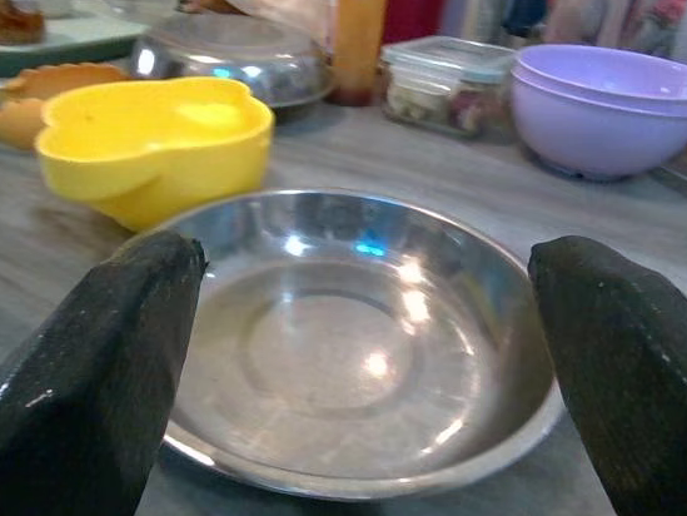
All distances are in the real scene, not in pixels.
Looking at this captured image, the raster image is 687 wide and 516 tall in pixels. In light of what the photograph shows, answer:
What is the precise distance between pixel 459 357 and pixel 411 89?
0.995 ft

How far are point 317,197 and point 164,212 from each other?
0.070 m

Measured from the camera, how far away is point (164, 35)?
407 millimetres

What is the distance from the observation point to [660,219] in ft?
1.089

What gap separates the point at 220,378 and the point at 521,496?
10.4cm

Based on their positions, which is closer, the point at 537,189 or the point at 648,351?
the point at 648,351

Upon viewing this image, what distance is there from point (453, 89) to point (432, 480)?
0.367 meters

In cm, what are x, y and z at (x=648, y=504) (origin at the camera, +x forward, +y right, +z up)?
(6.7, 3.9, -3.2)

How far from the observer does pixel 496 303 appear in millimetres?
206

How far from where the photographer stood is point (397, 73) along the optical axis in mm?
433

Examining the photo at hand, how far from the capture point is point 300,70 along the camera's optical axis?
40.7cm

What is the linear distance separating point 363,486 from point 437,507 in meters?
0.044

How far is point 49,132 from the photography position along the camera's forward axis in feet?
0.729

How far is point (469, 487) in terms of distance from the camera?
0.157 metres

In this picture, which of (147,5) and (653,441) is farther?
(147,5)

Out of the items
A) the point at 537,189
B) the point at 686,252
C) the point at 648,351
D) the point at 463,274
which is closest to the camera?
the point at 648,351

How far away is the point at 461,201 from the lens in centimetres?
32.9

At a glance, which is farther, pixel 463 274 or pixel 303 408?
pixel 463 274

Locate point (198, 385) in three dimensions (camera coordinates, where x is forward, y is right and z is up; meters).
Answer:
(0.173, -0.049, -0.043)

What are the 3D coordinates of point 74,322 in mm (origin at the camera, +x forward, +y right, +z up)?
(63, -33, -8)

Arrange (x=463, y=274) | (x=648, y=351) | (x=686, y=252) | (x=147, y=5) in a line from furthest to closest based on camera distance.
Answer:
(x=147, y=5), (x=686, y=252), (x=463, y=274), (x=648, y=351)

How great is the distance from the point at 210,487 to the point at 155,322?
9.6 cm

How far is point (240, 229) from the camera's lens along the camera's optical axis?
0.747 feet
